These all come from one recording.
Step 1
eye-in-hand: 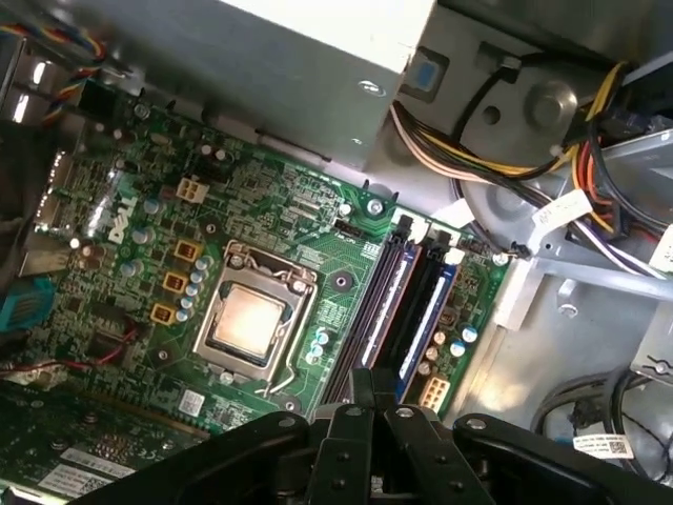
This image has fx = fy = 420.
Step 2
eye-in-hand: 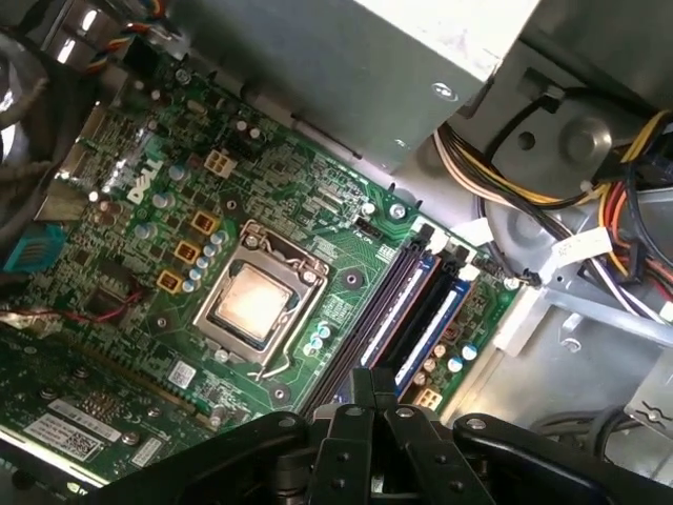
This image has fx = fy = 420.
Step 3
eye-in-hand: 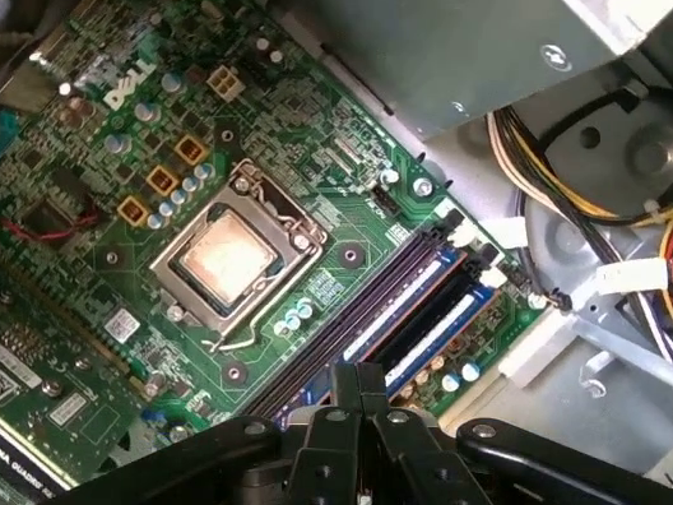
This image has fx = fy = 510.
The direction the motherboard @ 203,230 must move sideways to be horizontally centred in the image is right.
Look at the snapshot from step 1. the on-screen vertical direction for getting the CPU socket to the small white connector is up
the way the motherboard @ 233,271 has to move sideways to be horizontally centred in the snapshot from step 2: right.
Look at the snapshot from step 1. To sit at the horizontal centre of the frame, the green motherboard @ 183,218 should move right.
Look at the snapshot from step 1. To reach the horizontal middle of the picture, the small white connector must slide right.
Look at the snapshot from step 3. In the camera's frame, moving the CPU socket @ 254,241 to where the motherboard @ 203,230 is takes 2 cm left, 0 cm up and 0 cm forward.
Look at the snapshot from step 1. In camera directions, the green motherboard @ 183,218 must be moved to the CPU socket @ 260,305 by 4 cm right, 5 cm down and 0 cm back.
